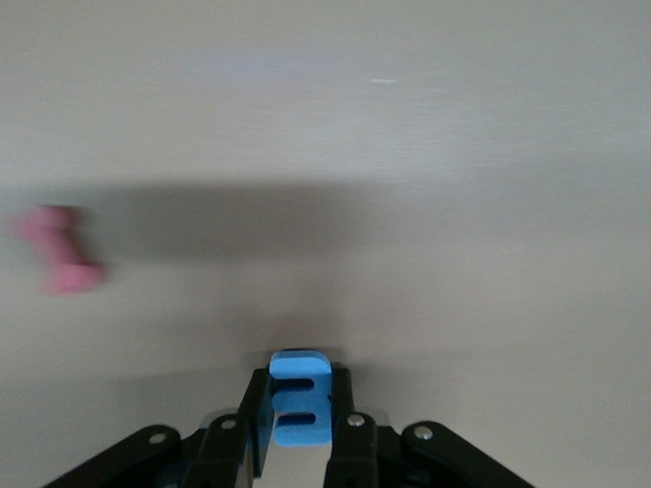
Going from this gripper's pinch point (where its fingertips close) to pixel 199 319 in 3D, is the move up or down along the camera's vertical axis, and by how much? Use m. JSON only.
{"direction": "up", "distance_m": 0.031}

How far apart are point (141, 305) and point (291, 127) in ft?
0.287

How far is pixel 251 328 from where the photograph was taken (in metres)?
0.153

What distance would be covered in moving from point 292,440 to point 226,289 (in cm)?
6.4

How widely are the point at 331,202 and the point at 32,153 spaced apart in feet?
0.353

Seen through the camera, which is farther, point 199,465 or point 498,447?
point 498,447

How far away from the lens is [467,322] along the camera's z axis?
0.157 meters

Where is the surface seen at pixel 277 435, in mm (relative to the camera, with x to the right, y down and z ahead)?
(-19, 73, 150)

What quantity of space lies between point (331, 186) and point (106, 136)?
0.269 ft

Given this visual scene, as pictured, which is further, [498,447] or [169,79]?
[498,447]

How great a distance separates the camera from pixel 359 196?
0.482 ft

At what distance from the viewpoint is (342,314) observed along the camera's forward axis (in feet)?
0.504

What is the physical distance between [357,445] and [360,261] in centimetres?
6.7

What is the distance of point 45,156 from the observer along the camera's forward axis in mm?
139

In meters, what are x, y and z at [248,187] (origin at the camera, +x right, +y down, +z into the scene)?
(-0.029, -0.021, 0.144)

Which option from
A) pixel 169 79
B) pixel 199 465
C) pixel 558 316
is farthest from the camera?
pixel 558 316

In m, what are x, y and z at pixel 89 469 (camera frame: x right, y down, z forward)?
(-0.059, 0.055, 0.096)

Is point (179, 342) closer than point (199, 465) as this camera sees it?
No

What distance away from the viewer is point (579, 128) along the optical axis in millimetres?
147

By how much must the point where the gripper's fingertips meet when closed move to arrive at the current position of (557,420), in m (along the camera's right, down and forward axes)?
(0.109, 0.015, 0.002)

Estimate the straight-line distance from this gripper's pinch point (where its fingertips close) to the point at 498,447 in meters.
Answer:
0.088

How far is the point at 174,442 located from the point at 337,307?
2.81 inches

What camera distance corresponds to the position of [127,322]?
150mm

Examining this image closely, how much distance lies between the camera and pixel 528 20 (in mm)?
140

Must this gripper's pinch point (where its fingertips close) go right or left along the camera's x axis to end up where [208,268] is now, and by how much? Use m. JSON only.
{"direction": "left", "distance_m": 0.034}

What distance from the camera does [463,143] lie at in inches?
5.75

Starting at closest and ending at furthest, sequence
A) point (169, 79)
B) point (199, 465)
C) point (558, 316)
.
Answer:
point (199, 465), point (169, 79), point (558, 316)
